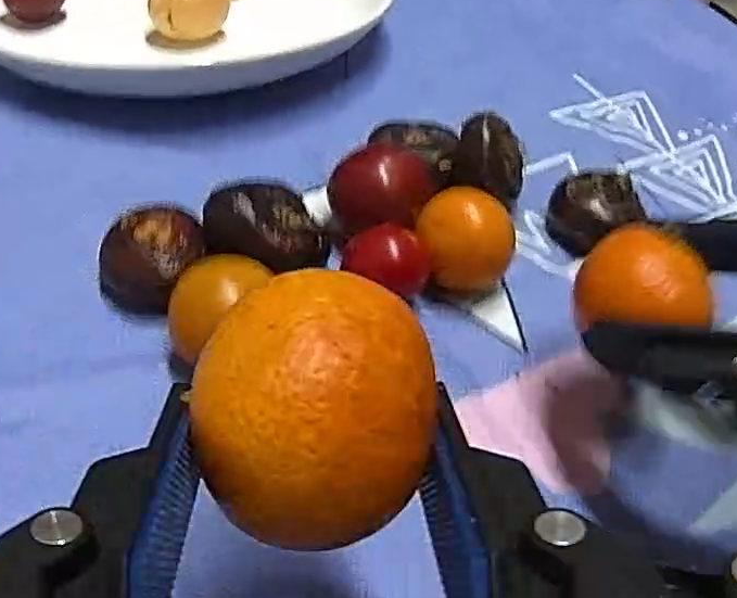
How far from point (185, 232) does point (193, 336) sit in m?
0.048

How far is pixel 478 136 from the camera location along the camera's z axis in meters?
0.260

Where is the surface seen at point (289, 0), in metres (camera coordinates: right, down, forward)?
(-0.047, -0.186, 0.385)

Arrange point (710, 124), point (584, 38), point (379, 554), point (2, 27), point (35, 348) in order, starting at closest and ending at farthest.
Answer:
point (379, 554) → point (35, 348) → point (2, 27) → point (710, 124) → point (584, 38)

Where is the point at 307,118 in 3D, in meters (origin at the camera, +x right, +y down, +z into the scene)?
(-0.028, -0.085, 0.308)

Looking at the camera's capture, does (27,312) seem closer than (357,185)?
Yes

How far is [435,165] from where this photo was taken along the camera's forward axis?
26.5 cm

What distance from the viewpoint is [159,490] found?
8.5 centimetres

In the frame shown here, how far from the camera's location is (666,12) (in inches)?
18.97

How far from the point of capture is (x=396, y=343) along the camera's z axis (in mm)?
106

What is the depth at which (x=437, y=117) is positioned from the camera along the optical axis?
32.7 centimetres

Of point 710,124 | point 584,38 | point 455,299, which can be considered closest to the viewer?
point 455,299

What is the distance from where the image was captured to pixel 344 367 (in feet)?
0.326

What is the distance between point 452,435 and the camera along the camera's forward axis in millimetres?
103

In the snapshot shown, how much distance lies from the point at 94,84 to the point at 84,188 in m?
0.050

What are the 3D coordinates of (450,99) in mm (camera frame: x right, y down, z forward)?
(45, -105, 341)

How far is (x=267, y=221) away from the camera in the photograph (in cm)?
21.9

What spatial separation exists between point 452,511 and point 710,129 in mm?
364

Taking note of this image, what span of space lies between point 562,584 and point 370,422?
38 mm

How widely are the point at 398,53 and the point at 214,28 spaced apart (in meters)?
0.108

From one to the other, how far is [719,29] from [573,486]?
1.505 feet

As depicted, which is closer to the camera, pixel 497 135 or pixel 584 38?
pixel 497 135

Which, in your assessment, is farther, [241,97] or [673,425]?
[241,97]
